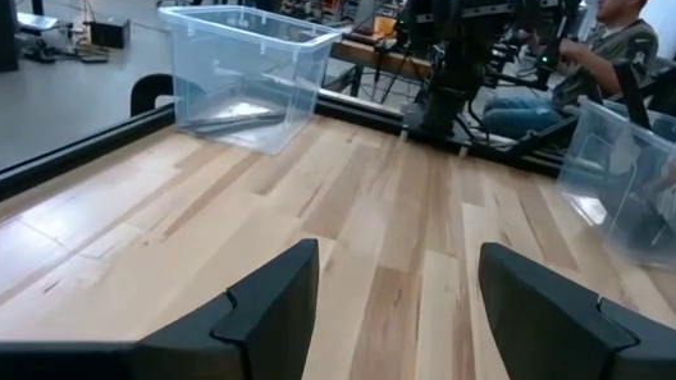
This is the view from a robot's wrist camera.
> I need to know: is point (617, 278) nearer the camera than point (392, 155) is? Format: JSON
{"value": true}
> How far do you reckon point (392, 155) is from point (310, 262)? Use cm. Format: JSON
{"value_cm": 48.5}
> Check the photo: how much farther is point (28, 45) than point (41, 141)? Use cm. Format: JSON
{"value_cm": 110.4}
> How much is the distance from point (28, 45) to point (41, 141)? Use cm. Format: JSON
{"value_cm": 161.7}
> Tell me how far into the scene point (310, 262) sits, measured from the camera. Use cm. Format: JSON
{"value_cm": 9.2}
